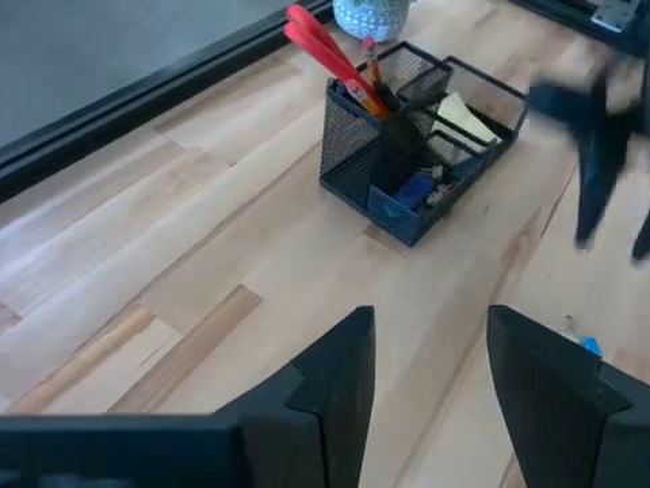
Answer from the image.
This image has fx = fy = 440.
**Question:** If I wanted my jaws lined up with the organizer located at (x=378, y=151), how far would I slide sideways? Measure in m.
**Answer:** About 0.022m left.

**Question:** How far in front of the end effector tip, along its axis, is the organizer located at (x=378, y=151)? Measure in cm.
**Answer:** Looks like 24.8cm.

